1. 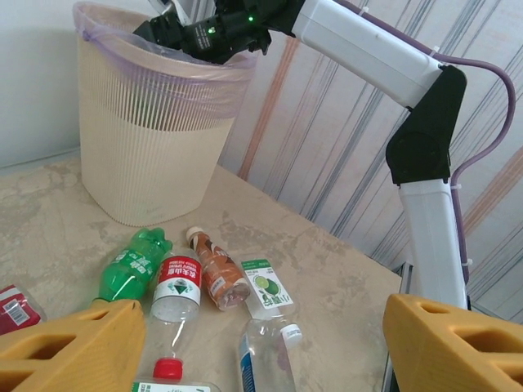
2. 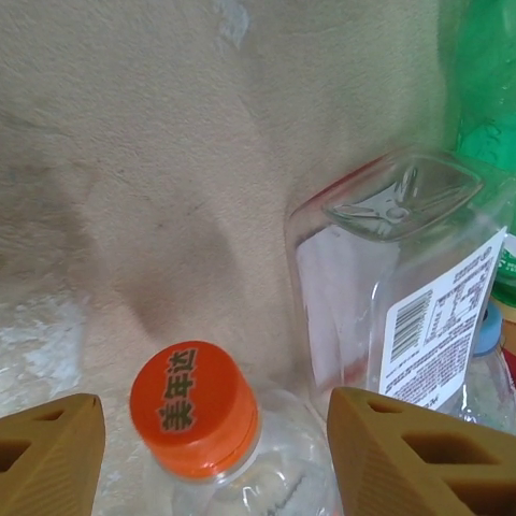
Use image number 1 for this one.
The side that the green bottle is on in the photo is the left.
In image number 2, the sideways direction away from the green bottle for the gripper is left.
